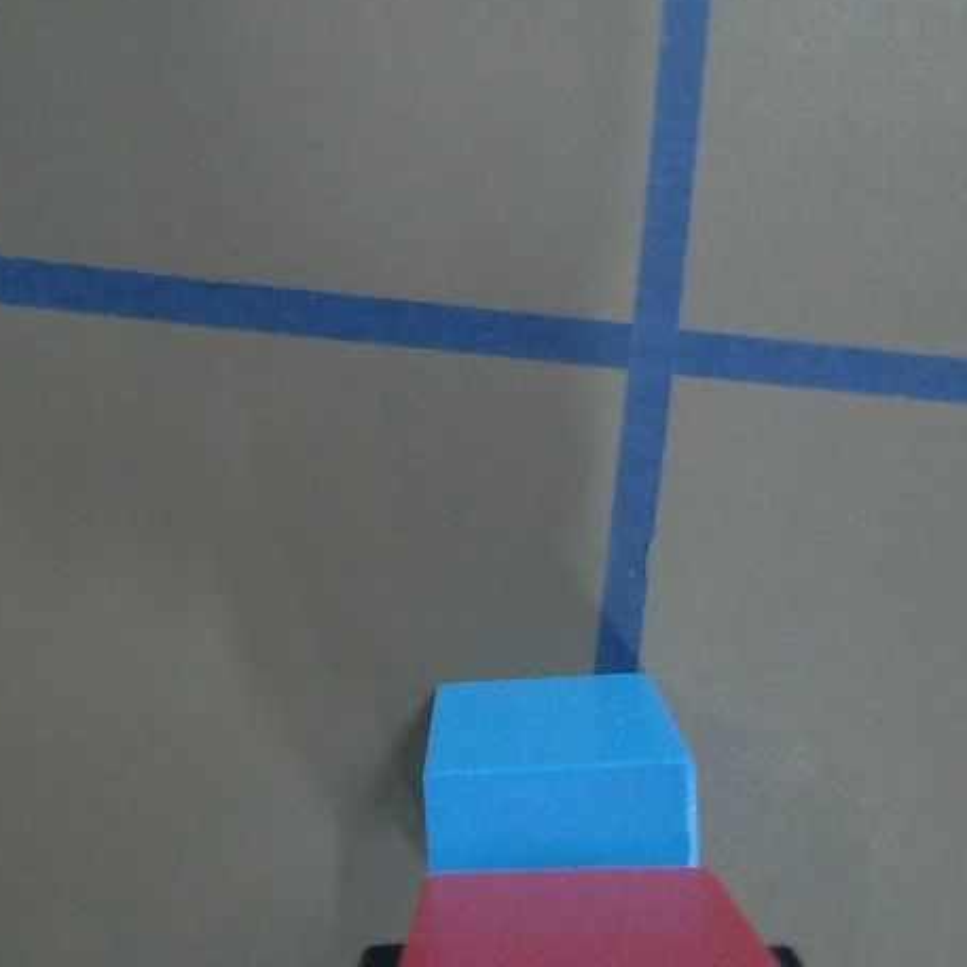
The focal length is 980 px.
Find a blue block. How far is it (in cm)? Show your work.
Pixel: (549, 771)
Edge pixels: (427, 775), (693, 769)
Size in pixels = sqrt((693 - 427)^2 + (775 - 769)^2) = 266 px
Actual size: about 4.6 cm
Depth = focal length * actual size / size in pixels = 980 * 4.6 / 266 = 16.9 cm
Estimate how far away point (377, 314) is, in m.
0.211
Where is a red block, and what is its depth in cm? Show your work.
Pixel: (578, 915)
Edge pixels: (415, 917), (743, 917)
Size in pixels = 743 - 415 = 328 px
Actual size: about 4.9 cm
Depth = focal length * actual size / size in pixels = 980 * 4.9 / 328 = 14.6 cm
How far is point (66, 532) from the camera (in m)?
0.213
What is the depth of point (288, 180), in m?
0.207
